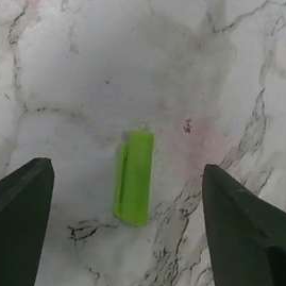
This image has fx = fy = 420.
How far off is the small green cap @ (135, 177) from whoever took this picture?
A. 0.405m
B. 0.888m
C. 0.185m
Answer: C
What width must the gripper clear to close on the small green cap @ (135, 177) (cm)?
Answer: 1.6cm
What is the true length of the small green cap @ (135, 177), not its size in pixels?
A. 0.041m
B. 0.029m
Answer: A
